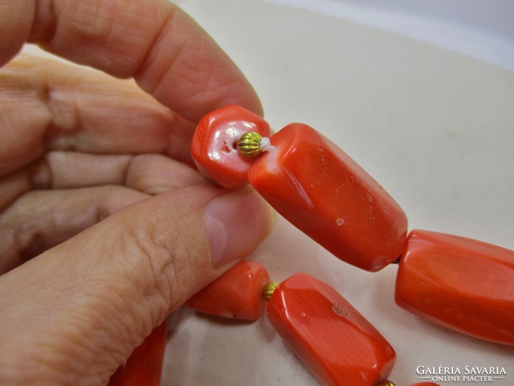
- Teleop here, how wide is the barrel-shaped coral bead located at x=330, y=198 so I can set the jaws?
- 0.014 m
- How much length does the barrel-shaped coral bead located at x=330, y=198 have?
- 0.028 m
- Give me the range from the camera to the barrel-shaped coral bead located at x=330, y=198.
- 0.108 m
